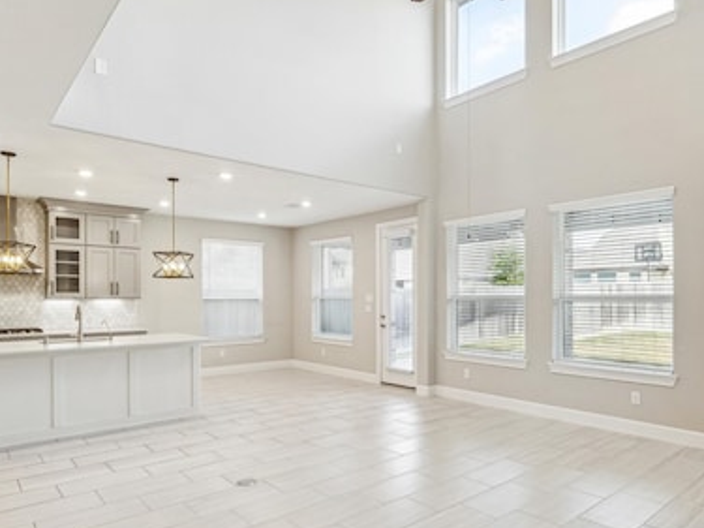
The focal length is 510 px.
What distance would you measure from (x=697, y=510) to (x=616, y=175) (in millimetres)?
3166

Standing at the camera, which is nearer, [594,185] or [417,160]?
[594,185]

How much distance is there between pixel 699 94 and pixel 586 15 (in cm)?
162

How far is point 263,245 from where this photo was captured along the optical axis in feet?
30.4

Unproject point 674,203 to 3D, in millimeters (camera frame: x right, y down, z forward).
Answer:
(2948, -535, 4745)

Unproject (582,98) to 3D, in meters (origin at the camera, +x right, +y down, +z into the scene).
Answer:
(2.41, -1.71, 5.49)

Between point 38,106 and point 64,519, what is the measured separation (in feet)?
9.22

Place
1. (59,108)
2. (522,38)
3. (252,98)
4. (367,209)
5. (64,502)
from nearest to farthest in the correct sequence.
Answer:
(64,502) < (59,108) < (252,98) < (522,38) < (367,209)

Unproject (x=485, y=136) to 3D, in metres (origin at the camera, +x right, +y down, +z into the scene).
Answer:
(1.64, -1.55, 6.40)

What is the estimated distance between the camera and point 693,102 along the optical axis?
4.70m

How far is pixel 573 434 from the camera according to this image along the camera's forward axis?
4831 millimetres

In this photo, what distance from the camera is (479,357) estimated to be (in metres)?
6.26

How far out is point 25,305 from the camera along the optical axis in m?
6.76

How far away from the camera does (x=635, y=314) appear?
4.99m

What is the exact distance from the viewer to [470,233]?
21.6 ft

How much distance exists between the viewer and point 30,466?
153 inches

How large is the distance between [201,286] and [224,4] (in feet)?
15.3

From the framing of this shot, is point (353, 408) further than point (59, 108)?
Yes

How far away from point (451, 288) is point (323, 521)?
4227mm

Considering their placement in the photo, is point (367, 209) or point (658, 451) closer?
point (658, 451)

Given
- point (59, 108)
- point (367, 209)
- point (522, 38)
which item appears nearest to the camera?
point (59, 108)

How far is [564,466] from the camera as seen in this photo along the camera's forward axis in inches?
155

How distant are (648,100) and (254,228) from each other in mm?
6258
